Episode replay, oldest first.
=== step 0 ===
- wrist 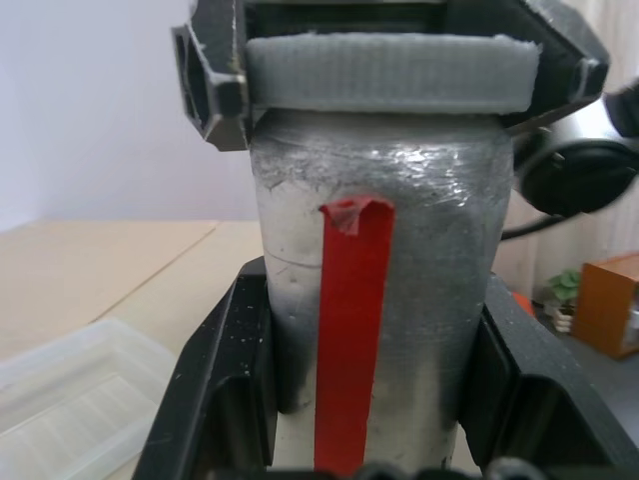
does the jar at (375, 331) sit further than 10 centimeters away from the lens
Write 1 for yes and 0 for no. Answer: 0
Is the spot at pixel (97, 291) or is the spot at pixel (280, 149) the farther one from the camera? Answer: spot at pixel (97, 291)
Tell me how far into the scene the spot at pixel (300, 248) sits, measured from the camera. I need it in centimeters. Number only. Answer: 6.0
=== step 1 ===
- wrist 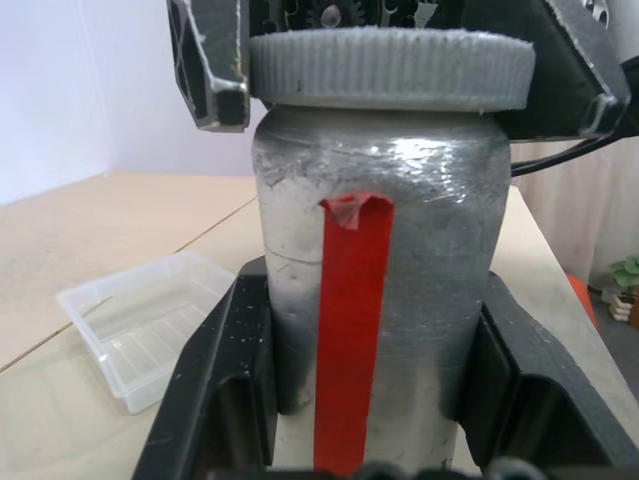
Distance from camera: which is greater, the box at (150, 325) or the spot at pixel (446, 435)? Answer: box at (150, 325)
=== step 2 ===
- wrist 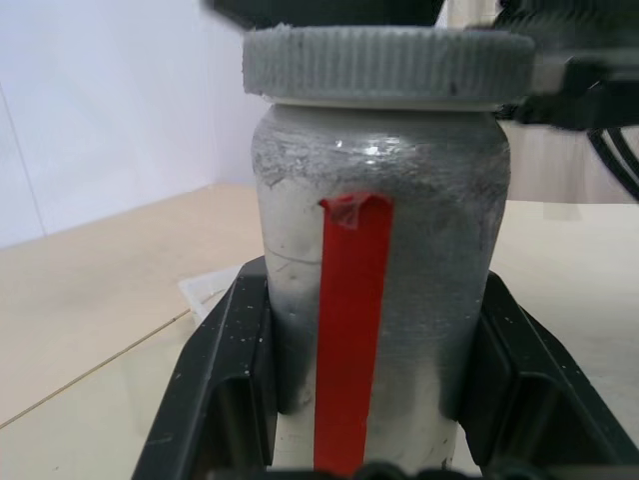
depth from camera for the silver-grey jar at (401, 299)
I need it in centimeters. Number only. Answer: 5.9
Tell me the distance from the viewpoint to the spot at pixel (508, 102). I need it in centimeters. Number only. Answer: 5.7
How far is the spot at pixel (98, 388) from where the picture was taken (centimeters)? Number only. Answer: 24.5
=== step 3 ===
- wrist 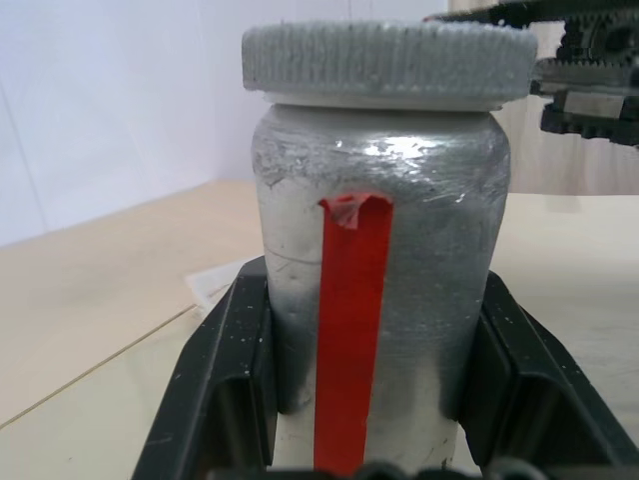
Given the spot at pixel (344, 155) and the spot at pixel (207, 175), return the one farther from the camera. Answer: spot at pixel (207, 175)
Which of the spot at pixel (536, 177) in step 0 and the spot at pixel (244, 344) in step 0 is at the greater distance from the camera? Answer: spot at pixel (536, 177) in step 0
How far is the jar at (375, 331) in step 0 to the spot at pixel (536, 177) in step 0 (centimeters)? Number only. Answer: 21.8
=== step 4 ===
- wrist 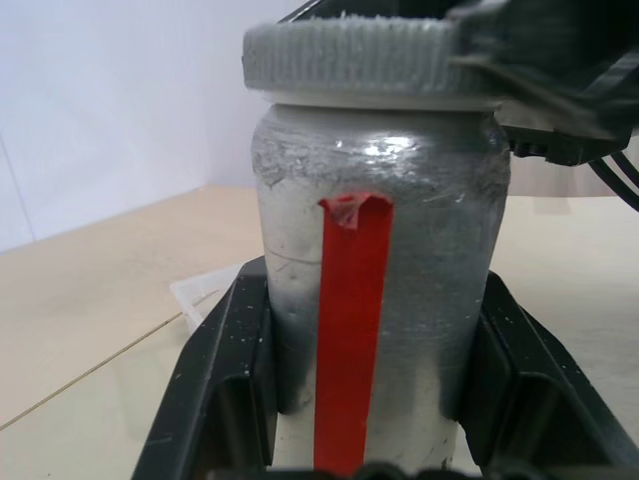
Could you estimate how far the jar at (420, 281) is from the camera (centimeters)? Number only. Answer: 5.8
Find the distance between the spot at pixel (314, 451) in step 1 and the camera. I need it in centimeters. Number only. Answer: 7.1
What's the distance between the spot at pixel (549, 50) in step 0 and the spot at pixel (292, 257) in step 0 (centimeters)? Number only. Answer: 5.1
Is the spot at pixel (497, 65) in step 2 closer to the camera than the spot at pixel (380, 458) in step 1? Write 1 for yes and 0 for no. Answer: 1
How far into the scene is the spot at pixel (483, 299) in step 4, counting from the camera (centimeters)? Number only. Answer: 7.3
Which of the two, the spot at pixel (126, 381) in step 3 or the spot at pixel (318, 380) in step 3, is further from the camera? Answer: spot at pixel (126, 381) in step 3
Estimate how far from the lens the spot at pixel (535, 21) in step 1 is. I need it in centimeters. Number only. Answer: 6.2
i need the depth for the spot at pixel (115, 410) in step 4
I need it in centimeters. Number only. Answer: 22.7
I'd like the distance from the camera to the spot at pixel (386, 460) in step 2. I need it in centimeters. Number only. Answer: 7.4
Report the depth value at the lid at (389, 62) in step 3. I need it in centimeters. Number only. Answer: 5.3
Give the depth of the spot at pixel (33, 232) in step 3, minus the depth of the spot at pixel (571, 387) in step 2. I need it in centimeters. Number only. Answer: 48.7
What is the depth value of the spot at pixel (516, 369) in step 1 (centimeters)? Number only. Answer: 5.8
